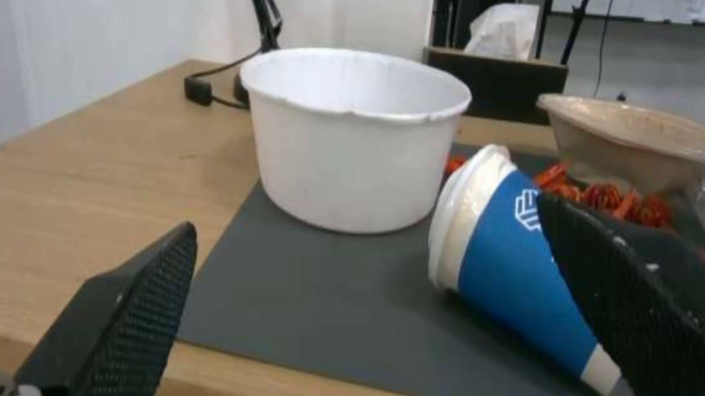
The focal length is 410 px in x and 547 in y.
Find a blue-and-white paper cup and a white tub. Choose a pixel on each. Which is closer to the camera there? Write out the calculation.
Blue-and-white paper cup: pixel (508, 265), depth ≈ 24.4 cm
White tub: pixel (351, 131), depth ≈ 32.0 cm
Compare the depths: 24.4 < 32.0
Closer: blue-and-white paper cup
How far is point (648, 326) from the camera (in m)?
0.078
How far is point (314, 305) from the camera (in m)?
0.291
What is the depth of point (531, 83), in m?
0.680
